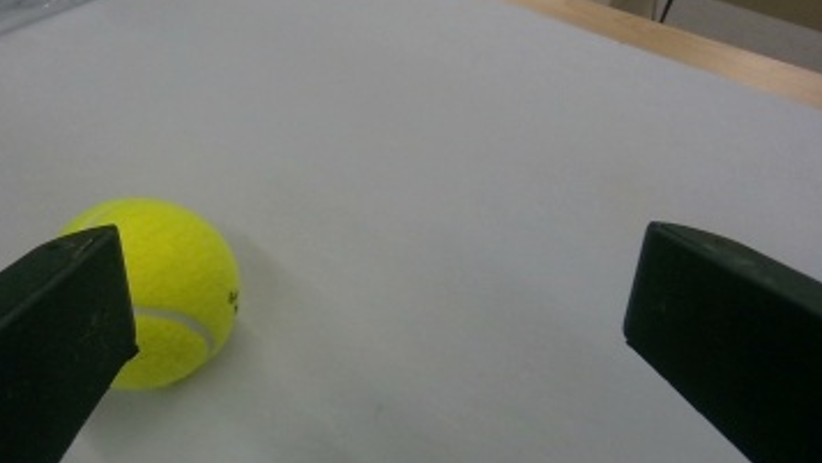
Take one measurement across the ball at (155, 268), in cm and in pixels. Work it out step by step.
True span ≈ 6.0 cm
Edges: (131, 200), (191, 371)
Apparent span = √((191 - 131)² + (371 - 200)²) = 181 px
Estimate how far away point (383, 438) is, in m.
0.180
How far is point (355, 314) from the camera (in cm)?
21.2
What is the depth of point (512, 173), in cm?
27.1
